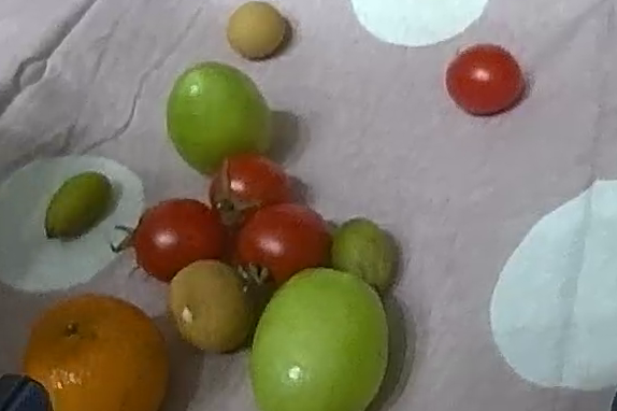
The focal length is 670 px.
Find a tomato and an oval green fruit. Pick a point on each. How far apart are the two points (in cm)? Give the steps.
Tomato: at (485, 79), depth: about 24.4 cm
Oval green fruit: at (317, 355), depth: about 16.1 cm
Gap in the image plane: about 10.2 cm
Depth gap = 24.4 - 16.1 = 8.3 cm
Straight-line distance = sqrt(gap in the image plane^2 + depth gap^2) = sqrt(10.2^2 + 8.3^2) = 13.2 cm
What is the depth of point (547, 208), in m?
0.202
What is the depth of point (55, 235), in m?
0.237
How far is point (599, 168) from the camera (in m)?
0.199
